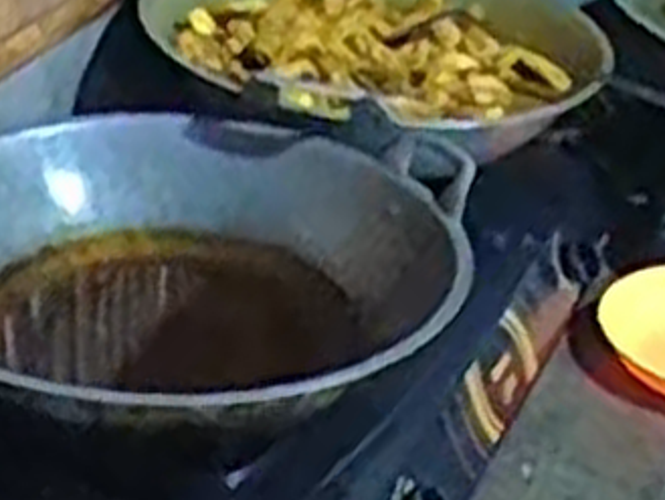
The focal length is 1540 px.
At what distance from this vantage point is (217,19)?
4.984 ft

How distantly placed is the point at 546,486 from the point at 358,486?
238 millimetres

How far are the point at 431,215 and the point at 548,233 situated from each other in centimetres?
32.7

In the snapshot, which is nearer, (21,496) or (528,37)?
(21,496)

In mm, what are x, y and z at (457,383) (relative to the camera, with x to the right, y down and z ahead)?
(101, 107, 1247)

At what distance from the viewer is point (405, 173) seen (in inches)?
48.14

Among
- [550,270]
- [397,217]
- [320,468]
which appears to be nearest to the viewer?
[320,468]

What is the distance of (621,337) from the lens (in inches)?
57.02

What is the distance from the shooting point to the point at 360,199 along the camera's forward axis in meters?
1.22

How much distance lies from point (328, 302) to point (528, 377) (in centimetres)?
22.9

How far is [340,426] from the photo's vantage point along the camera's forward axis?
3.634 feet

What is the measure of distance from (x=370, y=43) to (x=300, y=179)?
0.27 meters

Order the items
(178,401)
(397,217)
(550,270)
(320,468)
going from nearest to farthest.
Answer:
(178,401) → (320,468) → (397,217) → (550,270)

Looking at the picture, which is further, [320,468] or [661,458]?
[661,458]

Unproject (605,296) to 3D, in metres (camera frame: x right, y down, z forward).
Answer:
(0.262, 0.045, 1.489)

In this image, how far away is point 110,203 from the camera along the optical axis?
1281 millimetres

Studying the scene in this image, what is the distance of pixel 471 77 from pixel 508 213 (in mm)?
135

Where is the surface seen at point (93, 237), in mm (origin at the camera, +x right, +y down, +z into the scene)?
(-192, -10, 1238)

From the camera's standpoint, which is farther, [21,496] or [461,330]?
[461,330]

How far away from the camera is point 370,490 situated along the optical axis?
3.664 feet

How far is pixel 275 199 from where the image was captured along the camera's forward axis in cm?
125.3

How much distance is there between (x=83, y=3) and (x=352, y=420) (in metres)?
0.54

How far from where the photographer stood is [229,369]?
126.7 cm
